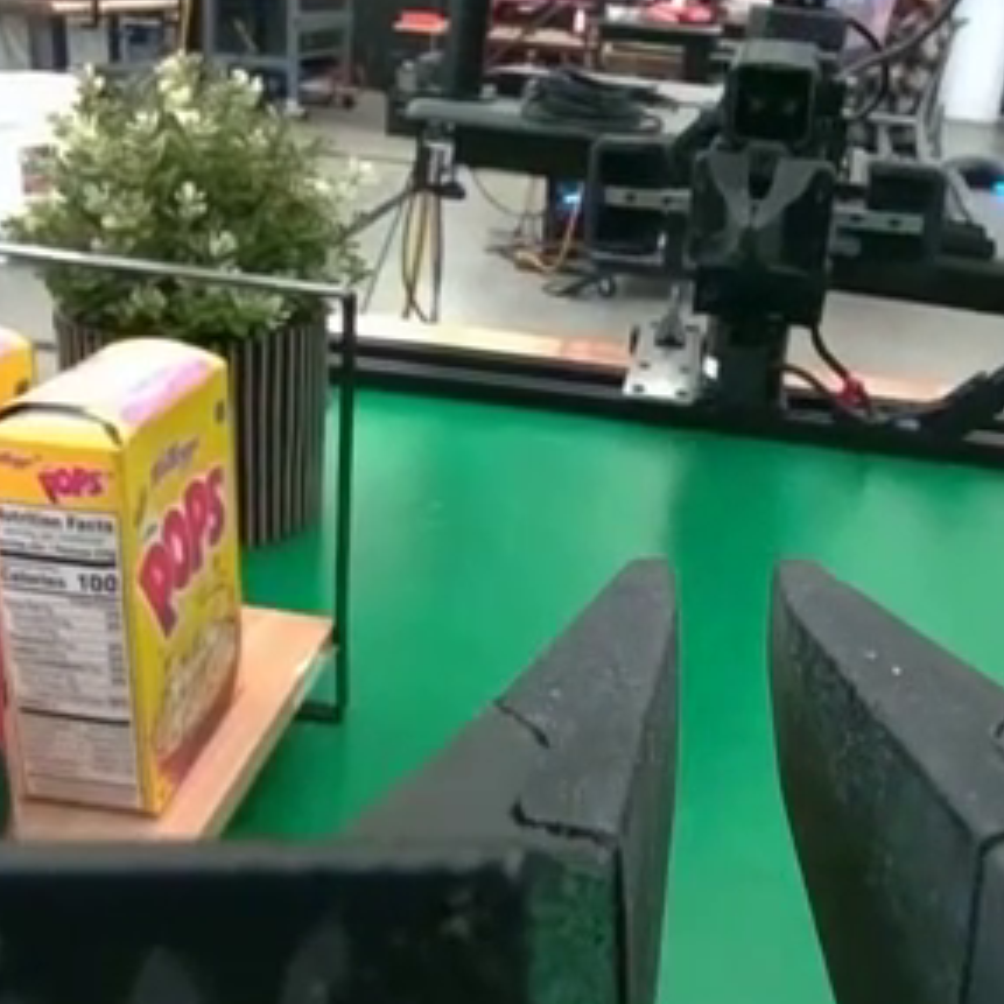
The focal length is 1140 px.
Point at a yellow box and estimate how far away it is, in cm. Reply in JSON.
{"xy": [103, 456], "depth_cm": 29.5}
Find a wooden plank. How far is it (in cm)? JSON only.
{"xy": [281, 638], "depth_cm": 42.8}
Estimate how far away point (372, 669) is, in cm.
49.0
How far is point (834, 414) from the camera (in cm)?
79.3
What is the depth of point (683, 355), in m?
0.869
